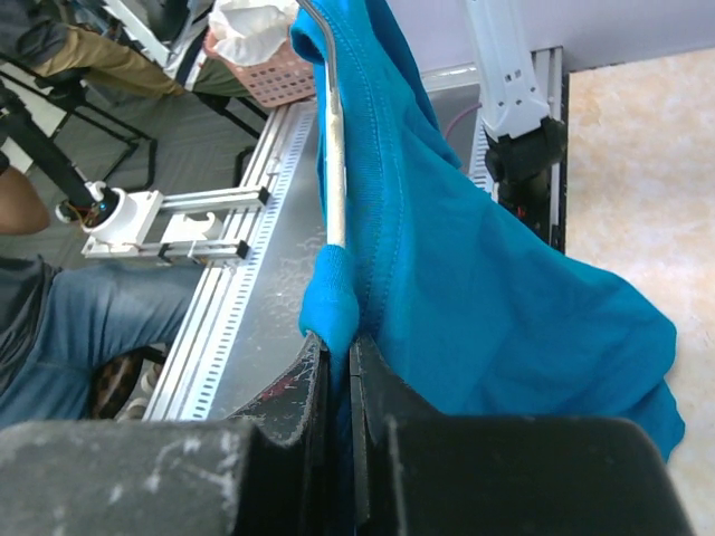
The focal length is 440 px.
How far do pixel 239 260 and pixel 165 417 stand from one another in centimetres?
28.1

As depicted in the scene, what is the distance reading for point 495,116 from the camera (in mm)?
477

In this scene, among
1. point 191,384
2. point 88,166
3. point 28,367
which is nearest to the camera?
point 191,384

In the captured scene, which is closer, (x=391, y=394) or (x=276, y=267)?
(x=391, y=394)

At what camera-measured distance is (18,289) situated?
897 mm

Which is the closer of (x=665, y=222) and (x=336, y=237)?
(x=336, y=237)

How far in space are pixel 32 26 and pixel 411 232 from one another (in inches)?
109.04

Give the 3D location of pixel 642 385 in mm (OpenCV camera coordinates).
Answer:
(280, 112, 424)

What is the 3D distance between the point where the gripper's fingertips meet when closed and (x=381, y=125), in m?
0.082

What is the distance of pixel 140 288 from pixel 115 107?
3090 mm

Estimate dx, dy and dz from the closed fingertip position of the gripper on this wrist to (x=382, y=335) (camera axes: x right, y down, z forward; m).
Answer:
(0.012, 0.002, 0.001)

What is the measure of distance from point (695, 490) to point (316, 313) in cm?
46.3

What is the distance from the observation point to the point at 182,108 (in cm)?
292.7

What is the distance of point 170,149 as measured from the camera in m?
2.719

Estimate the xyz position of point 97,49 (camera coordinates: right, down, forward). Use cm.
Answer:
(-138.1, -118.1, 230.0)

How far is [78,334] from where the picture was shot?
0.944m

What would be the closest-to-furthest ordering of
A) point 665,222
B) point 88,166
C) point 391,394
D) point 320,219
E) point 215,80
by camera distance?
point 391,394 < point 665,222 < point 320,219 < point 215,80 < point 88,166

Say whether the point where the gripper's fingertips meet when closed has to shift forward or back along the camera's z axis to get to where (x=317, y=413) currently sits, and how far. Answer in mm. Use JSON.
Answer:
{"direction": "back", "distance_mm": 74}

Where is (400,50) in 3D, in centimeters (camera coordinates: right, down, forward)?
(2.3, -11.5, 22.7)

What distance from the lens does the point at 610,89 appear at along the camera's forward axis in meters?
0.658

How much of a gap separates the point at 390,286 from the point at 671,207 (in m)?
0.542

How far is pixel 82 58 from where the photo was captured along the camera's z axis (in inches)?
88.22

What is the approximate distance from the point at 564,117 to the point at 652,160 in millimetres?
149

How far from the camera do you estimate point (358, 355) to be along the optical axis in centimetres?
10.9

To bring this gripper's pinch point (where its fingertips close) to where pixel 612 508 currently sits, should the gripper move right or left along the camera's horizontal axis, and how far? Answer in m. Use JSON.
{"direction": "right", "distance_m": 0.021}

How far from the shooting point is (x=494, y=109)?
0.472 metres

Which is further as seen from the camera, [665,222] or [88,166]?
[88,166]
